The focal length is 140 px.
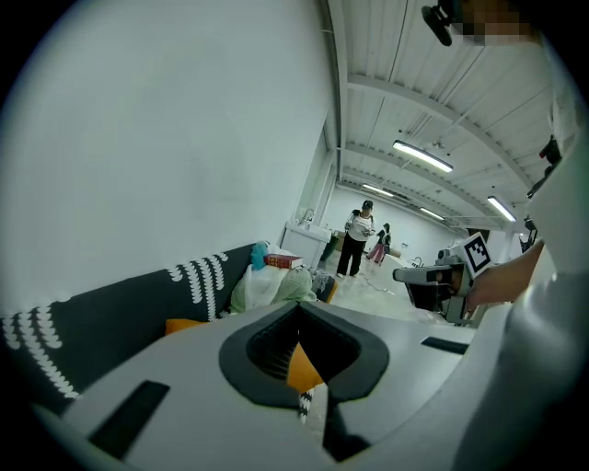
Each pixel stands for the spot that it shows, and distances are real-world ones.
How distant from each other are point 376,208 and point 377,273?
2315mm

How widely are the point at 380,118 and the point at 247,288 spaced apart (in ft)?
9.709

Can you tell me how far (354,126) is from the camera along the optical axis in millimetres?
2162

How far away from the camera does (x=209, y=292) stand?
539mm

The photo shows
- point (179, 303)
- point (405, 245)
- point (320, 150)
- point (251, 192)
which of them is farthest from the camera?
point (405, 245)

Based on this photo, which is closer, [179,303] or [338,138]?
[179,303]

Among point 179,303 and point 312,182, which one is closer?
point 179,303

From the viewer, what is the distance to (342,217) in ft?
14.867

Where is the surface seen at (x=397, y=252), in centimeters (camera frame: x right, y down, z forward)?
(342.3, 59.1, 409.0)

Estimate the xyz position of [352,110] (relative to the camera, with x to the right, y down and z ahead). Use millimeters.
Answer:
(955, -2099, 1773)

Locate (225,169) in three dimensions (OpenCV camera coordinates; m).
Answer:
(-0.312, -0.291, 0.545)

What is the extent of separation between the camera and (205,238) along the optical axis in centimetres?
56.5

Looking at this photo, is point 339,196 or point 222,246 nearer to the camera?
point 222,246

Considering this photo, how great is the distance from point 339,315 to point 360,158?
13.838 ft

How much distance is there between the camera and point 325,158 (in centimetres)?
289.8

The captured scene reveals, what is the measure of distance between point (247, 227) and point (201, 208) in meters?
0.373

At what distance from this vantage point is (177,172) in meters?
0.351

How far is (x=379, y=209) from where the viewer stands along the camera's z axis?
4.275 metres

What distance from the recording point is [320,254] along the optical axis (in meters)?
1.499

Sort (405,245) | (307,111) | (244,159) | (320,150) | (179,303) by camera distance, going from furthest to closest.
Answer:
(405,245) → (320,150) → (307,111) → (244,159) → (179,303)

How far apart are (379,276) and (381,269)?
7.37 inches

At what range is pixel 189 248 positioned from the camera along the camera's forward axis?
1.606 ft

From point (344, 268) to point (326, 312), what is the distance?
2890 mm
